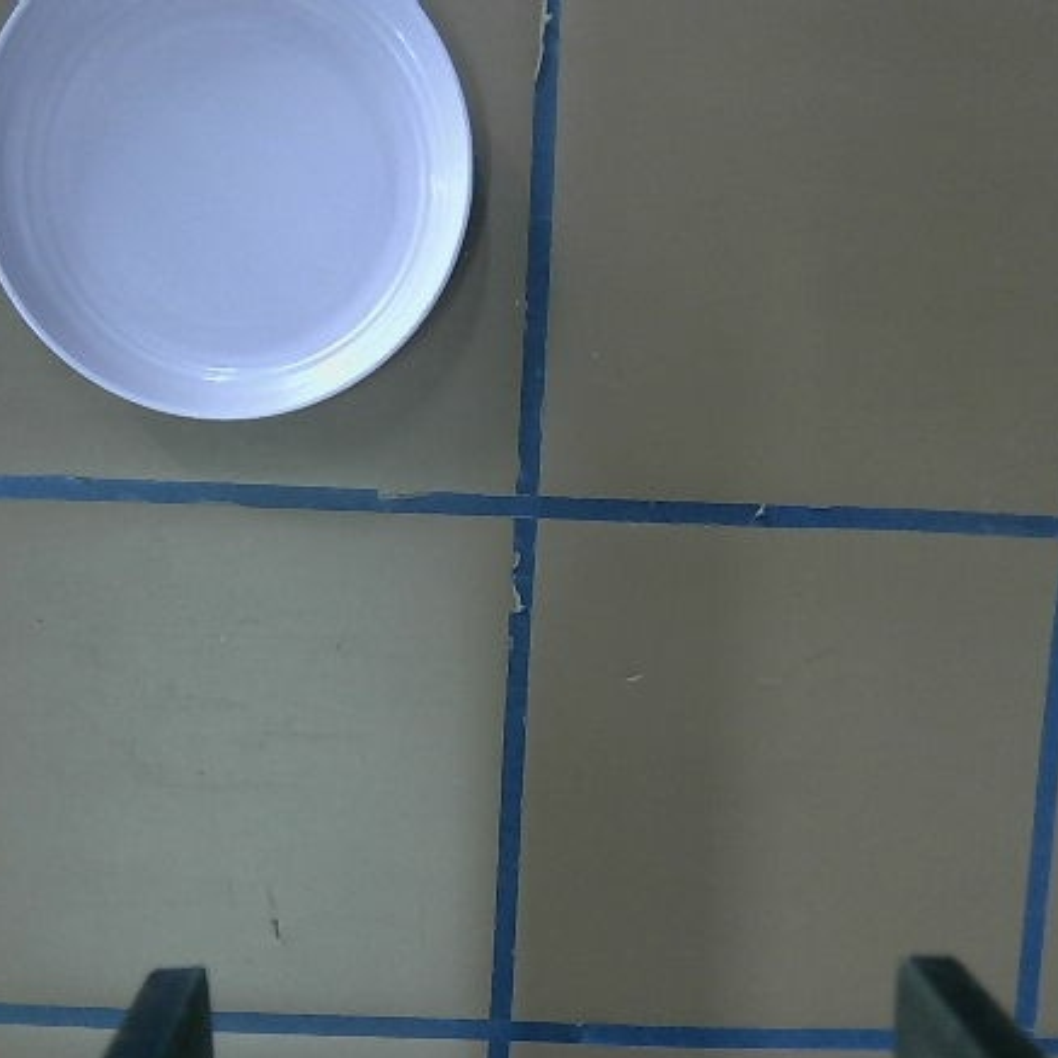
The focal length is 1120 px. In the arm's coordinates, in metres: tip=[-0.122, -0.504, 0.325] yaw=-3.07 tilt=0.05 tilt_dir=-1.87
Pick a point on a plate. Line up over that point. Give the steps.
Plate: pixel (223, 187)
Spot straight below the gripper: (479, 666)
Gap right in the image ≈ -0.104 m
Gap up in the image ≈ 0.207 m
Image right, in the arm's axes = (cos(yaw), sin(yaw)) = (cos(-3.07), sin(-3.07)) = (-0.997, -0.072)
Image up, in the arm's axes = (-sin(yaw), cos(yaw)) = (0.072, -0.997)
Move = gap right · image right + gap up · image up = -0.104 · (-0.997, -0.072) + 0.207 · (0.072, -0.997) = (0.119, -0.199) m
Goal = tip + move = (-0.122, -0.504) + (0.119, -0.199) = (-0.003, -0.703) m
Length of the move = √(0.119² + (-0.199)²) = 0.232 m
Lined up already (within 0.02 m)? 0.232 ≥ 0.02, so no
